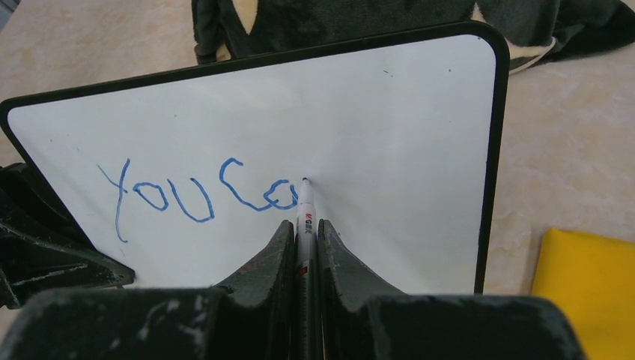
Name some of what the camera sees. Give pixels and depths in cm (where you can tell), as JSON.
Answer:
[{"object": "whiteboard", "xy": [389, 112], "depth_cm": 16.4}, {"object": "white marker", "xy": [306, 214]}]

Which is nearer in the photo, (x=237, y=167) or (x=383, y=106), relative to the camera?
(x=383, y=106)

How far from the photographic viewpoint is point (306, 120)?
17.4cm

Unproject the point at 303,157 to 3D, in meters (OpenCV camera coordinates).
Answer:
(-0.008, -0.014, 0.186)

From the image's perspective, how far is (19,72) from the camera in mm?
523

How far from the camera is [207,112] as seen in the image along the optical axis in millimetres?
180

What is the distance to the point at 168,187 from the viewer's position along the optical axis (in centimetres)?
21.4

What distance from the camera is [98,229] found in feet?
0.815

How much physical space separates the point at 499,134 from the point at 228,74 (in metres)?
0.141

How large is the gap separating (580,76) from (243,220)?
0.374 metres

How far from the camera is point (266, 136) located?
7.19 inches

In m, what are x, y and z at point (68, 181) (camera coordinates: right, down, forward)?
(-0.175, -0.001, 0.225)

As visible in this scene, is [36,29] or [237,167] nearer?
[237,167]

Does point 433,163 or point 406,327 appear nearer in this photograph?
point 406,327

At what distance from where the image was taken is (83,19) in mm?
547

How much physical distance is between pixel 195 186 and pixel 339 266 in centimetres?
14.9

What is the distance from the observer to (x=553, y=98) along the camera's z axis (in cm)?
33.5

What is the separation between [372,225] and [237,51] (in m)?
0.260
